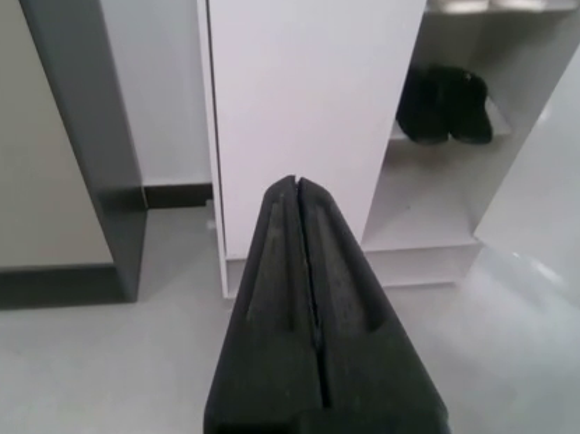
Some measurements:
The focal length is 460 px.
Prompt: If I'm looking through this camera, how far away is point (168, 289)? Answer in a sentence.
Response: The depth of point (168, 289) is 87 centimetres.

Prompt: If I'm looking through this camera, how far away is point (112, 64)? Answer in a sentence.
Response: The depth of point (112, 64) is 74 centimetres.

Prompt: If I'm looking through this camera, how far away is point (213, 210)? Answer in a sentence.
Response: The depth of point (213, 210) is 101 centimetres.

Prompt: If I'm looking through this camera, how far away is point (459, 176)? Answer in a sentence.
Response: The depth of point (459, 176) is 90 centimetres.

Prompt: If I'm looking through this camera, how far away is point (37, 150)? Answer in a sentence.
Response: The depth of point (37, 150) is 56 centimetres.

